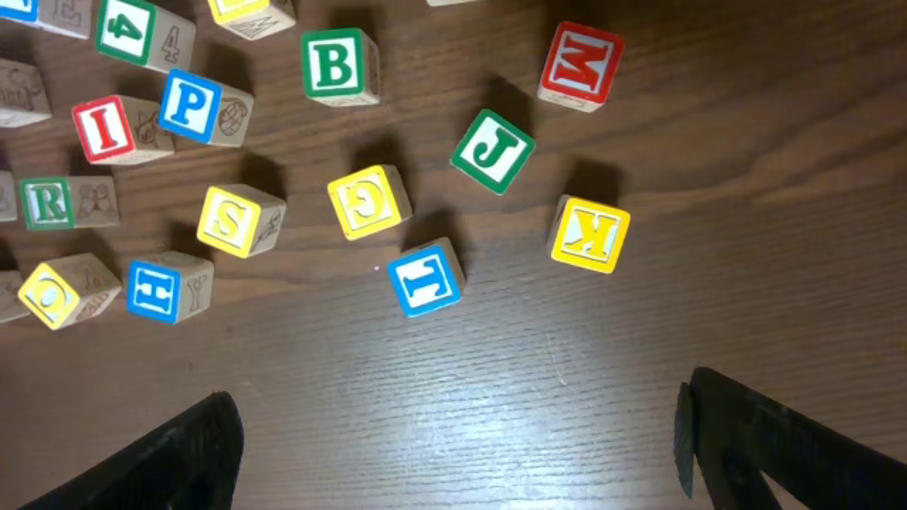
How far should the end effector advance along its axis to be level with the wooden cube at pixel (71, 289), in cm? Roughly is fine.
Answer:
15 centimetres.
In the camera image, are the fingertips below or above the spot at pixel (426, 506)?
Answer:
Above.
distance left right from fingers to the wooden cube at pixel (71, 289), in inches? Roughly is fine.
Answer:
8 inches to the left.
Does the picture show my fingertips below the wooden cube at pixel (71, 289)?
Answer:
Yes.
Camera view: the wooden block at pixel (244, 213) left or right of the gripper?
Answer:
Left.
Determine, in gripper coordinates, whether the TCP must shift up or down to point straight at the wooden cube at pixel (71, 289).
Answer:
Down.
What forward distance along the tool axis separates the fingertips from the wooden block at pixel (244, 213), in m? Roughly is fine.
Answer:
0.15 metres.
